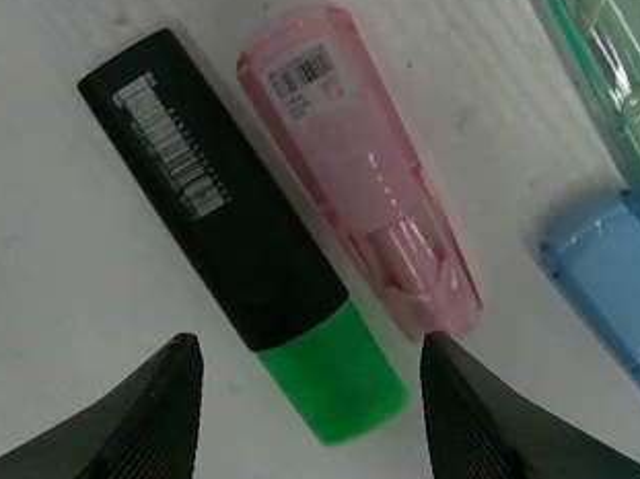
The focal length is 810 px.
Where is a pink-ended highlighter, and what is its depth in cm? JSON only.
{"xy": [309, 77], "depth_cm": 16.4}
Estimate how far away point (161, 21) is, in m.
0.172
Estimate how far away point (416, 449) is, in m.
0.215
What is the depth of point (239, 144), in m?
0.172
